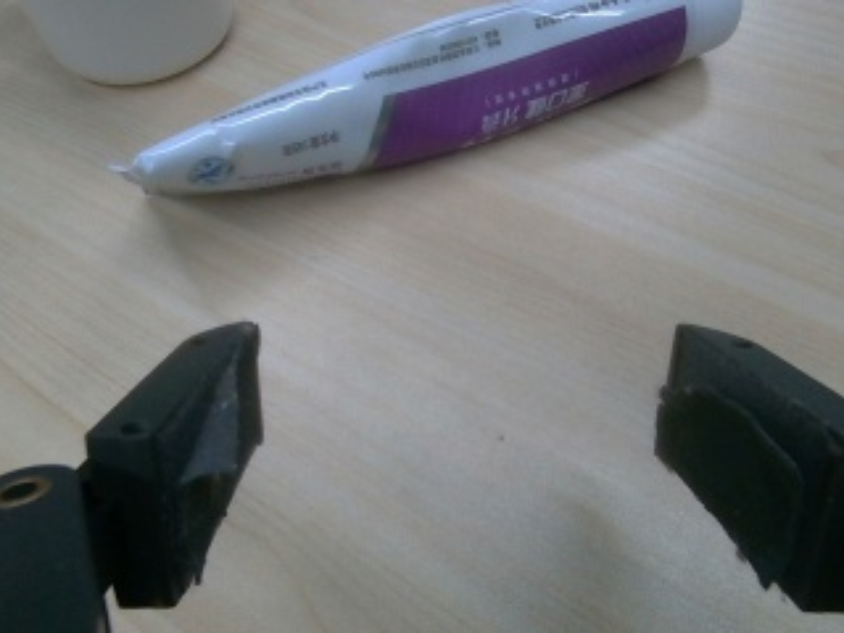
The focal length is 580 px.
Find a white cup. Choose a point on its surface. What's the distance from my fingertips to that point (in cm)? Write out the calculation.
Where the fingertips would meet: pixel (453, 349), depth ≈ 11.2 cm
White cup: pixel (120, 40), depth ≈ 19.4 cm
Forward = object depth - fingertip depth = 19.4 - 11.2 = 8.2 cm
Right of the fingertips ≈ -10.7 cm
Down from the fingertips ≈ -10.0 cm
Total distance = √(forward² + right² + down²) = √(8.2² + (-10.7)² + (-10.0)²) = 16.8 cm
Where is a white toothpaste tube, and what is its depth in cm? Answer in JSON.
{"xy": [499, 67], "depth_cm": 16.8}
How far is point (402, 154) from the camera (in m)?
0.172
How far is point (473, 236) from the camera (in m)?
0.167
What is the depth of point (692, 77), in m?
0.199
